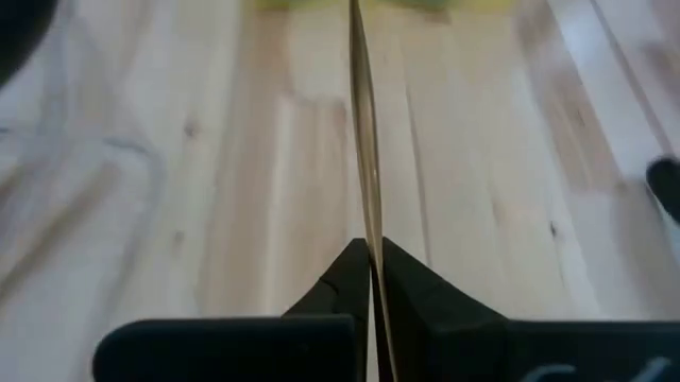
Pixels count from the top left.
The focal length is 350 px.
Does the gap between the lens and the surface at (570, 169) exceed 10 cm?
yep
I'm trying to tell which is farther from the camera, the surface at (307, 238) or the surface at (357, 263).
surface at (307, 238)
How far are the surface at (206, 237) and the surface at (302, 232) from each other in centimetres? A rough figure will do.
6
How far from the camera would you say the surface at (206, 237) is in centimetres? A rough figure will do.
20
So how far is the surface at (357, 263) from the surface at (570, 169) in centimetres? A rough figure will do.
21
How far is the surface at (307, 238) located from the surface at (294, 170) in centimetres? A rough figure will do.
5
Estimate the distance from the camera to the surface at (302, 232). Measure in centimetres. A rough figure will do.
20
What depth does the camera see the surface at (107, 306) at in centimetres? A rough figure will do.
18
